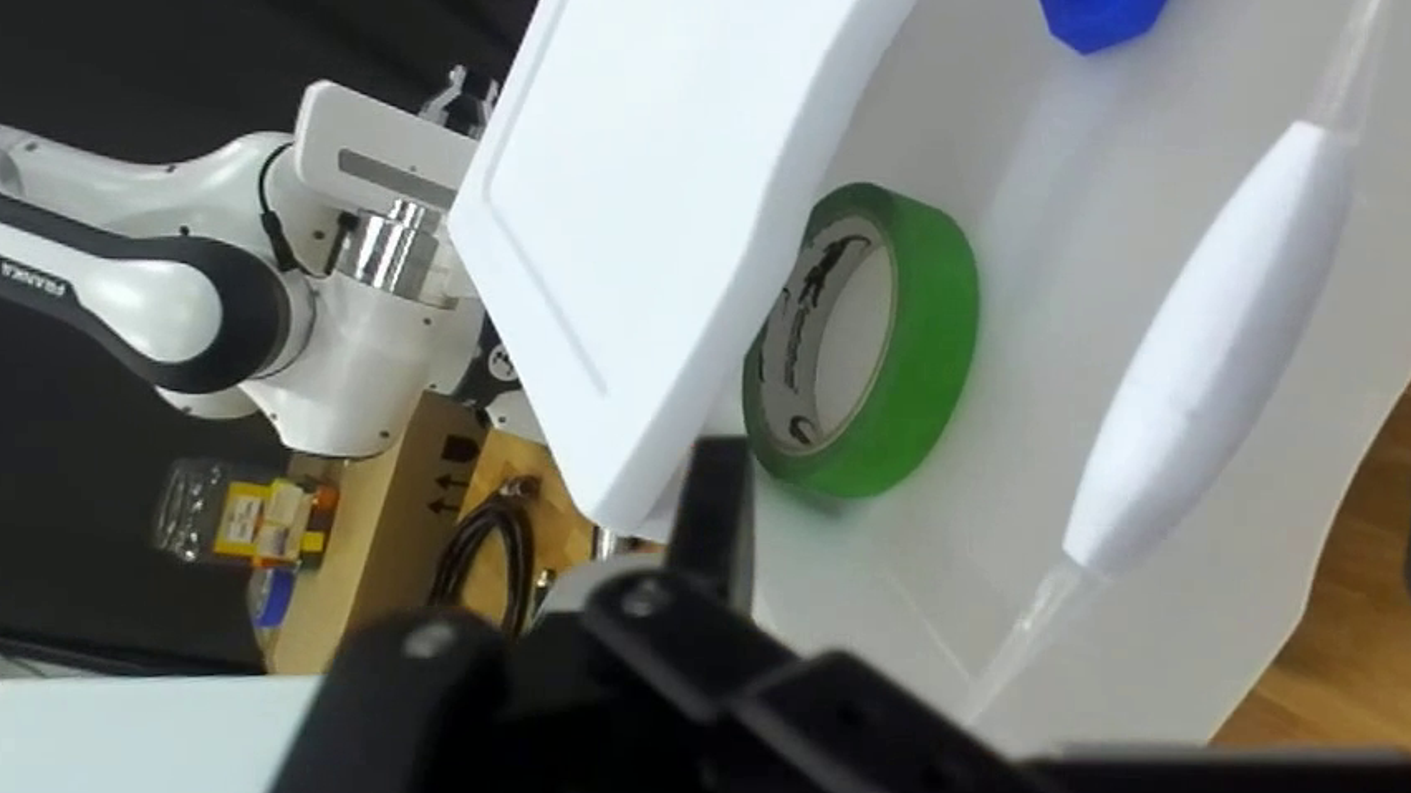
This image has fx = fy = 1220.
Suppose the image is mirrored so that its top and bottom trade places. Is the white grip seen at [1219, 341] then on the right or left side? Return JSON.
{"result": "right"}
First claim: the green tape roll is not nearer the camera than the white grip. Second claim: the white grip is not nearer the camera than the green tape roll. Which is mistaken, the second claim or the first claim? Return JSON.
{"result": "the second claim"}
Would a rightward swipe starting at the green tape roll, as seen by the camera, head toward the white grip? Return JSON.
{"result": "yes"}
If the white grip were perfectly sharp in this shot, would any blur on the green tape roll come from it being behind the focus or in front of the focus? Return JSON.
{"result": "behind the focus"}
